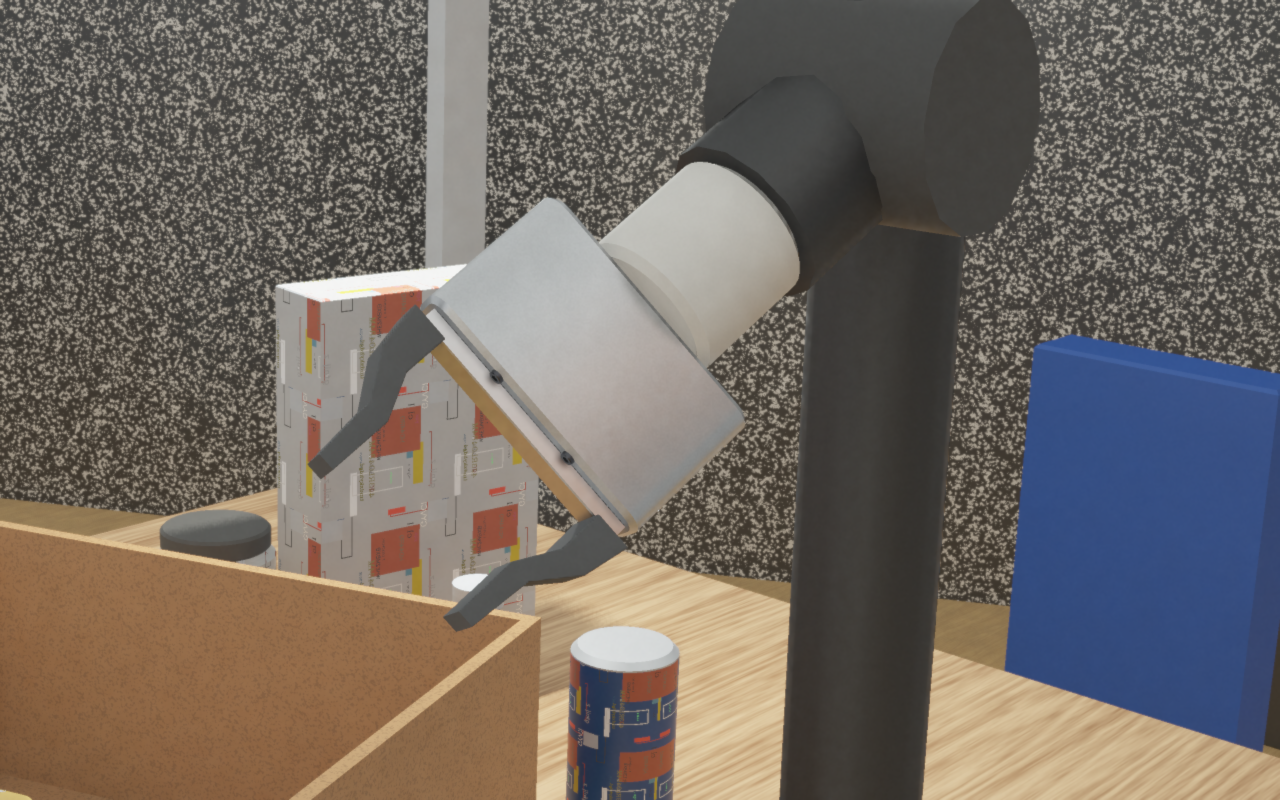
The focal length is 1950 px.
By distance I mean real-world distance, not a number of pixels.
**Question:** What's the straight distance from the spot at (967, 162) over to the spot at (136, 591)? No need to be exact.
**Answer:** 27 in

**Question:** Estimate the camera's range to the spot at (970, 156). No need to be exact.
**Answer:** 26 in

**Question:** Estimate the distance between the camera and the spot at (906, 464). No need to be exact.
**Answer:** 32 in

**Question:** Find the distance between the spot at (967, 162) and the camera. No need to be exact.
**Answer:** 26 in

